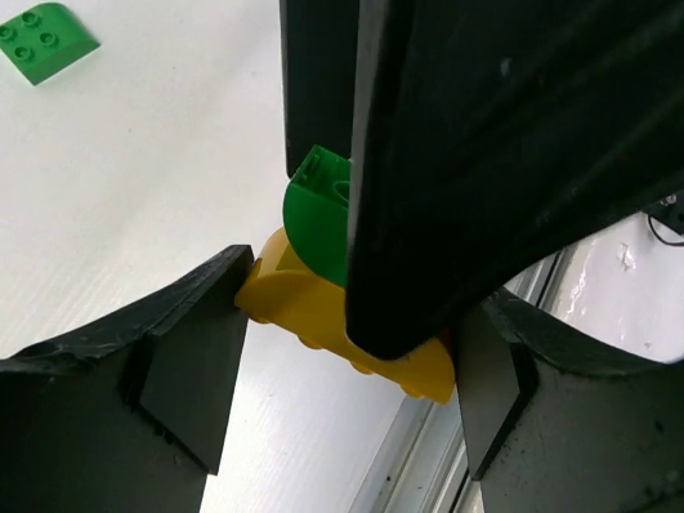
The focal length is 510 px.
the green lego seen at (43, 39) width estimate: 5 centimetres
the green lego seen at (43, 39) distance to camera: 30 centimetres
